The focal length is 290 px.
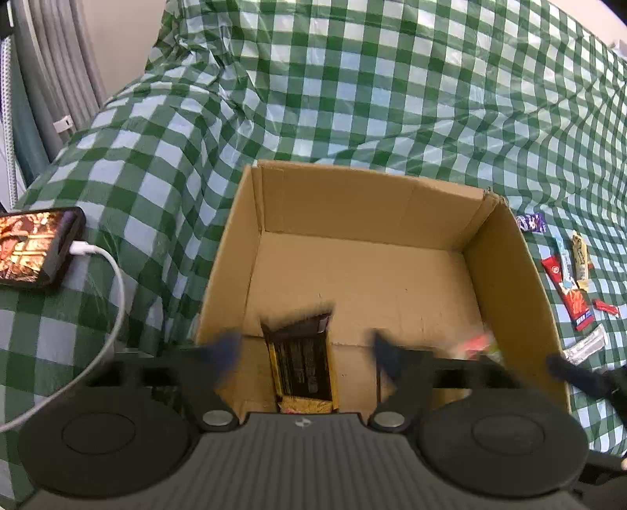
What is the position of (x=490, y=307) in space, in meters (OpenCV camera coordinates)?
(0.201, 0.050, 0.268)

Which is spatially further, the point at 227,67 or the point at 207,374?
the point at 227,67

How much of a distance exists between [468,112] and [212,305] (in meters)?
0.494

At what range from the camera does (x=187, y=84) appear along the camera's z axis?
0.344m

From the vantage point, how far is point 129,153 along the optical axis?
246mm

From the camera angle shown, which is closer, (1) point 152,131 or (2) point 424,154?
(1) point 152,131

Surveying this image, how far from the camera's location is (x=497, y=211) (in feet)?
0.865

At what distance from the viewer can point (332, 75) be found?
415mm

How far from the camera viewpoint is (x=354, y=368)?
10.00 inches

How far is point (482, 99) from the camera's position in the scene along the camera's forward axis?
39.4cm

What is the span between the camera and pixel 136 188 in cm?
24.1

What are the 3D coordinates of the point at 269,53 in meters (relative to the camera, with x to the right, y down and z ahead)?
(-0.058, -0.343, 0.390)

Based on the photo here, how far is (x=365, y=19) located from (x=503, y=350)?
0.507 m

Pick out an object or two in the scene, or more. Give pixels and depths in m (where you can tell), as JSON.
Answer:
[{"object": "open cardboard box", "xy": [506, 251], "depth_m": 0.251}, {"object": "black cracker packet", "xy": [300, 365]}]

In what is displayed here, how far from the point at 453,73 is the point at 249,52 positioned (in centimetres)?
35.2

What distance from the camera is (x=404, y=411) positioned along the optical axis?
0.198 feet

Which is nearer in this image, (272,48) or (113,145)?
(113,145)

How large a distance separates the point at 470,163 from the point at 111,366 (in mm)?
532
